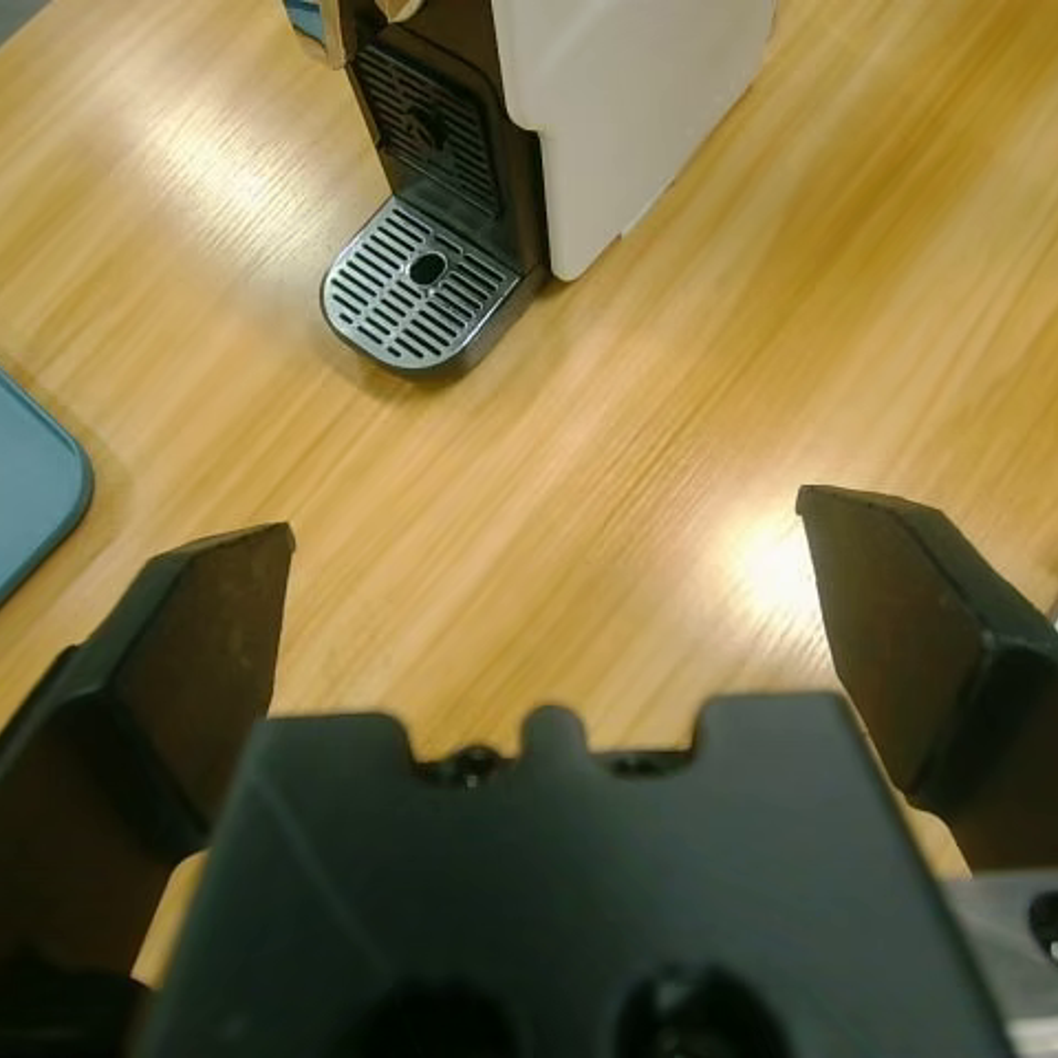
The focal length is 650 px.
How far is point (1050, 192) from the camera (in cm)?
33.6
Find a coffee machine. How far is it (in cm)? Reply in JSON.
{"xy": [530, 122], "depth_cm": 23.1}
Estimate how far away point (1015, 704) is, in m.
0.077
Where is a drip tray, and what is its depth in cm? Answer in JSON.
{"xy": [417, 298], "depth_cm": 31.7}
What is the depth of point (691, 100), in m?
0.311
